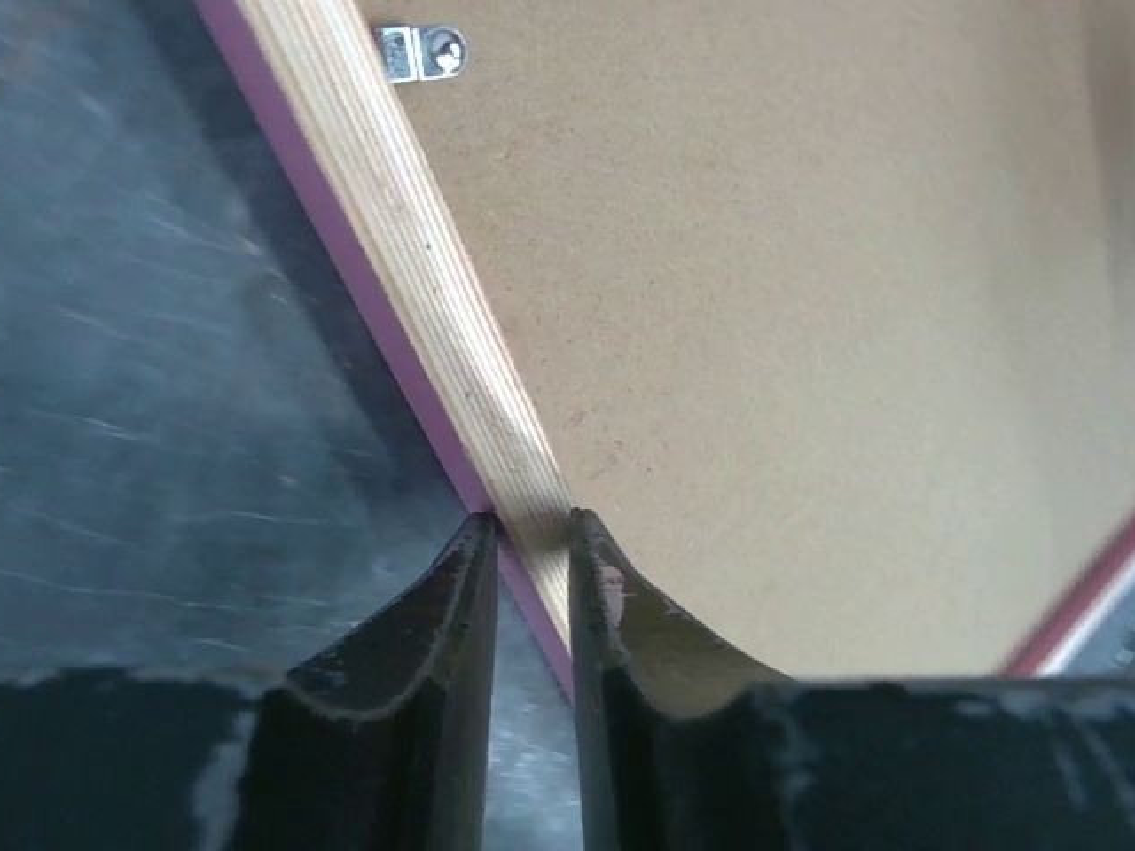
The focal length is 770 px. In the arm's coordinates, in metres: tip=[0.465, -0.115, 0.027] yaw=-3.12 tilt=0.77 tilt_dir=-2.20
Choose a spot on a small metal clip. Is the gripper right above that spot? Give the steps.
Small metal clip: pixel (421, 48)
Where the gripper would land: (530, 523)
Gap right in the picture ≈ -0.015 m
Gap up in the picture ≈ 0.084 m
Picture right, in the arm's axes = (cos(yaw), sin(yaw)) = (cos(-3.12), sin(-3.12)) = (-1.000, -0.022)
Picture up, in the arm's axes = (-sin(yaw), cos(yaw)) = (0.022, -1.000)
Move = gap right × picture right + gap up × picture up = -0.015 × (-1.000, -0.022) + 0.084 × (0.022, -1.000) = (0.017, -0.084) m
Target = tip + move = (0.465, -0.115) + (0.017, -0.084) = (0.482, -0.199) m
Length of the move = √(0.017² + (-0.084)²) = 0.086 m
Lined up (within 0.02 m)? 0.086 ≥ 0.02, so no
